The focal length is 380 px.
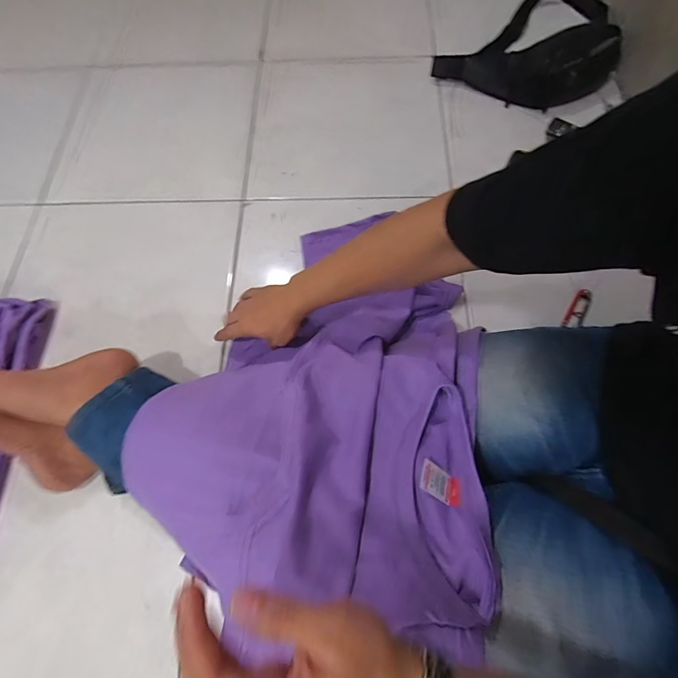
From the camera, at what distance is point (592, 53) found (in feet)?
2.159

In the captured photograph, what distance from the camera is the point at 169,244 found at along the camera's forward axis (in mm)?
680

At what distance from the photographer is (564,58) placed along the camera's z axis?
2.168ft

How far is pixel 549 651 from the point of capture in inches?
12.72

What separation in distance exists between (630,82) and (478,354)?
67.7 centimetres

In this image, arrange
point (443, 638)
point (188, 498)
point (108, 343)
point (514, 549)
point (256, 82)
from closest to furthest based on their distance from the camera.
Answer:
point (443, 638) < point (514, 549) < point (188, 498) < point (108, 343) < point (256, 82)

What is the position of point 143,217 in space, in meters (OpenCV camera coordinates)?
(-0.354, -0.223, 0.702)

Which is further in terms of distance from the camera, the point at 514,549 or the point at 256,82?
the point at 256,82

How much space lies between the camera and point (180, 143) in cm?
78.5

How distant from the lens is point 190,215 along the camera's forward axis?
0.701 meters

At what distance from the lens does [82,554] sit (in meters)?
0.535

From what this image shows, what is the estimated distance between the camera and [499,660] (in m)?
0.326

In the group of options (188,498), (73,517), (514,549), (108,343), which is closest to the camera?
(514,549)

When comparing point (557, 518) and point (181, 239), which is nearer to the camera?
point (557, 518)

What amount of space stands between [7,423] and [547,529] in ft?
1.998

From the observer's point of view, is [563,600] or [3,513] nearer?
[563,600]

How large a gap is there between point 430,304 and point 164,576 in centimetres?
52.9

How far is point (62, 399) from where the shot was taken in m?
0.478

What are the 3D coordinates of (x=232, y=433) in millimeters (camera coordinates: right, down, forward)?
(-120, 106, 446)

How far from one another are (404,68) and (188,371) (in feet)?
2.501

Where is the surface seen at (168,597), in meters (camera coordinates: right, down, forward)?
(-0.216, 0.328, 0.511)

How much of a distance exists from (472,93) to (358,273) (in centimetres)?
59.4

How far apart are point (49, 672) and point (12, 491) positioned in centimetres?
22.6
